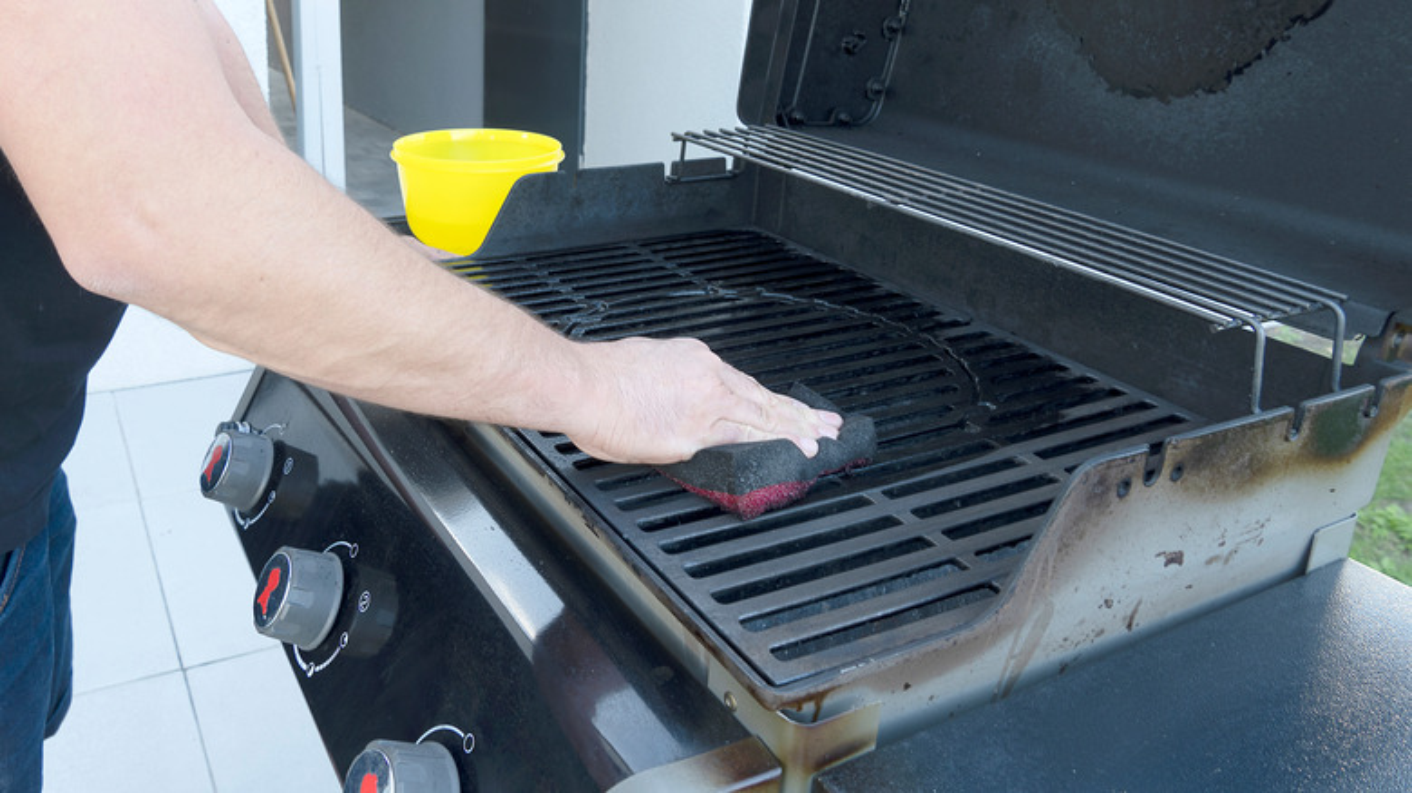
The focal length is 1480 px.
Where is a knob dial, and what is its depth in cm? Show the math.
Location: (299, 596)
Opposite edges: (285, 641), (314, 551)
Size in pixels = √((314 - 285)² + (641 - 551)²) = 95 px
Actual size ≈ 5.8 cm
Depth = focal length × actual size / size in pixels = 1480 × 5.8 / 95 = 90.4 cm
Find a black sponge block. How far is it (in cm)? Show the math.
Location: (773, 464)
Opposite edges: (683, 487), (877, 435)
Size in pixels = √((877 - 683)² + (487 - 435)²) = 201 px
Actual size ≈ 11.2 cm
Depth = focal length × actual size / size in pixels = 1480 × 11.2 / 201 = 82.5 cm
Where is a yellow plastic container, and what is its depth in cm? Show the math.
Location: (464, 180)
Opposite edges: (404, 209), (553, 138)
Size in pixels = √((553 - 404)² + (209 - 138)²) = 165 px
Actual size ≈ 17.2 cm
Depth = focal length × actual size / size in pixels = 1480 × 17.2 / 165 = 154.3 cm
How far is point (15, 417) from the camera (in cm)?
93.2
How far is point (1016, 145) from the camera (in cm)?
114.9
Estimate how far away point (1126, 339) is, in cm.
100.7
